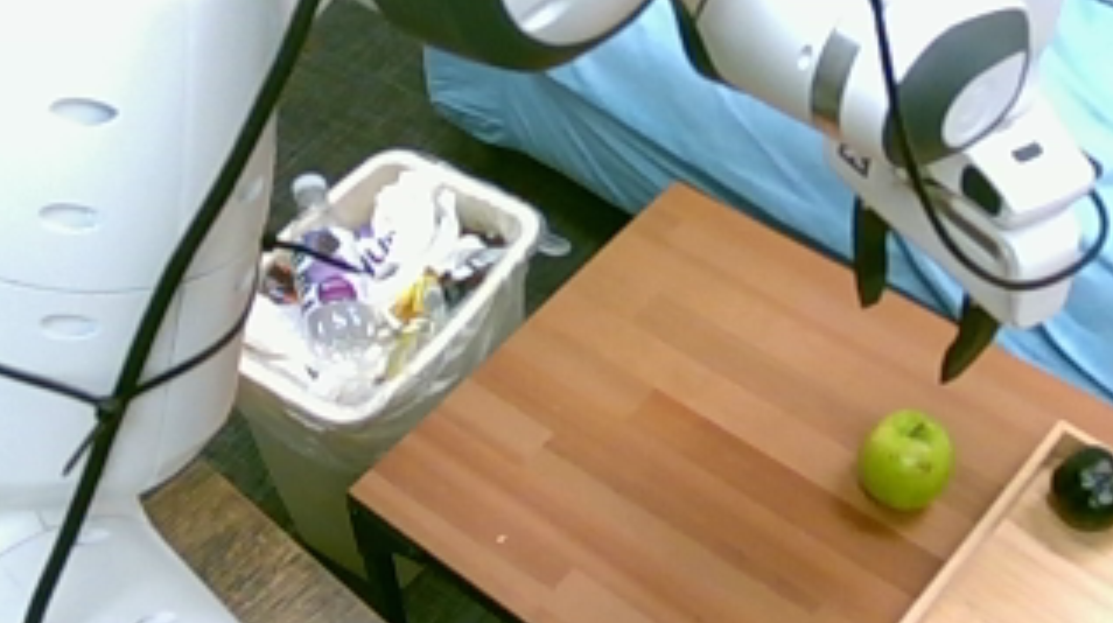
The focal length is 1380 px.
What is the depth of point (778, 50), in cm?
73.4
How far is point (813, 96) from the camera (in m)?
0.73
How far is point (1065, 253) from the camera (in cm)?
80.7
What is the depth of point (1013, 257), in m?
0.80
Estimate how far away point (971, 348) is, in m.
0.90
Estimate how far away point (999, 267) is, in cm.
82.5
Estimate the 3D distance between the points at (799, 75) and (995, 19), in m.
0.10
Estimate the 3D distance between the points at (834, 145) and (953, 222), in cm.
11.9
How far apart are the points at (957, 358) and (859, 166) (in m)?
0.14
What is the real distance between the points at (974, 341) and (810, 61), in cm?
27.4
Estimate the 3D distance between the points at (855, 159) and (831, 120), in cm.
19.9
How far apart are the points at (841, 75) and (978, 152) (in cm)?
13.1
